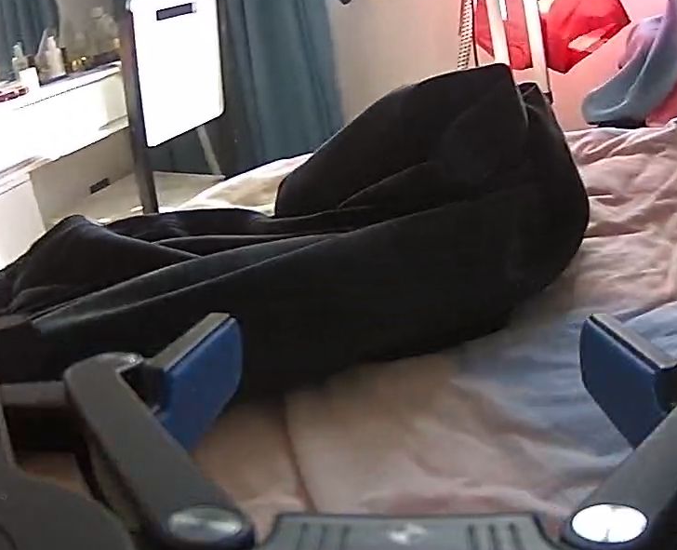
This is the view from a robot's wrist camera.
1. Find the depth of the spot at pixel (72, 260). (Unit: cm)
62.8 cm.
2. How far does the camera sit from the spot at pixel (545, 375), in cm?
44.5 cm.
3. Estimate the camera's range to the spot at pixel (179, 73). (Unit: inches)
63.4 in.
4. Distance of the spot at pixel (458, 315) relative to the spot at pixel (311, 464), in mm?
157 mm.
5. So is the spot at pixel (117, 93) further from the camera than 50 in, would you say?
Yes.
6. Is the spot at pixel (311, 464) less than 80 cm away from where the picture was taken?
Yes.
